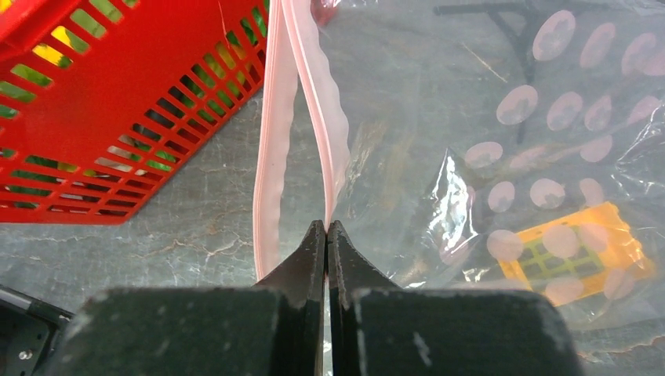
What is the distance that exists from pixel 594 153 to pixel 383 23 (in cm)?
26.7

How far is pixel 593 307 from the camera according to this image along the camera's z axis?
288 mm

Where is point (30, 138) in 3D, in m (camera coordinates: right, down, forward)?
(-0.217, -0.037, 0.243)

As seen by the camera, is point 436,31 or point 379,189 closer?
point 379,189

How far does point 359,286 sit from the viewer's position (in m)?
0.079

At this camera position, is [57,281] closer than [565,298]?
No

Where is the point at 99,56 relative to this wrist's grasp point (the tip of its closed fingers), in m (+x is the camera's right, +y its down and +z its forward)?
(-0.162, -0.111, 0.088)

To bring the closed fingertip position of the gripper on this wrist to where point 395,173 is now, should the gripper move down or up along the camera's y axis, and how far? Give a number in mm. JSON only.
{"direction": "up", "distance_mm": 33}

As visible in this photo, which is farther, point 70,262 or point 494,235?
point 70,262

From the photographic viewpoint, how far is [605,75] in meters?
0.341

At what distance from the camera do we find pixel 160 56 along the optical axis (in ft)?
0.898

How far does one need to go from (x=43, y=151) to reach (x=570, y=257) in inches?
17.57

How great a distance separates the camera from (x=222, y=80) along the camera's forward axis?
348 millimetres

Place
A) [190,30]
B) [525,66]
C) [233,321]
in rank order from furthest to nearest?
[525,66] → [190,30] → [233,321]

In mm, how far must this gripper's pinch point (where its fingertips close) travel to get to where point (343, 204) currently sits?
212

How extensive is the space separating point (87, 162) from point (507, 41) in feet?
1.442

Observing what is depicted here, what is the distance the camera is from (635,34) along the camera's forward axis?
0.342 metres

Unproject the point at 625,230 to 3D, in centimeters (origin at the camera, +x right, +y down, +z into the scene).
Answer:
(25.7, 3.6, 29.4)

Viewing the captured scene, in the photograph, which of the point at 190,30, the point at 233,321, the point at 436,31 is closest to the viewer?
the point at 233,321

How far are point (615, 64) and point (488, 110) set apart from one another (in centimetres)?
13.1

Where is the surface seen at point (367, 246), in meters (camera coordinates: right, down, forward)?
(0.037, 0.058, 0.344)

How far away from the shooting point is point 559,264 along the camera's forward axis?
0.989ft

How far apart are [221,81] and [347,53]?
0.155 metres

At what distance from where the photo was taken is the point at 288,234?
1.195 ft

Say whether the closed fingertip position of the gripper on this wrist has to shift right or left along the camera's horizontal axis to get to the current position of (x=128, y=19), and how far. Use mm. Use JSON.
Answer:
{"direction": "left", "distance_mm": 140}

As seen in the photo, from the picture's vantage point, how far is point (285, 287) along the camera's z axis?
79 millimetres

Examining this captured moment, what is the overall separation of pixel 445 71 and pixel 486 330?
1.284 ft
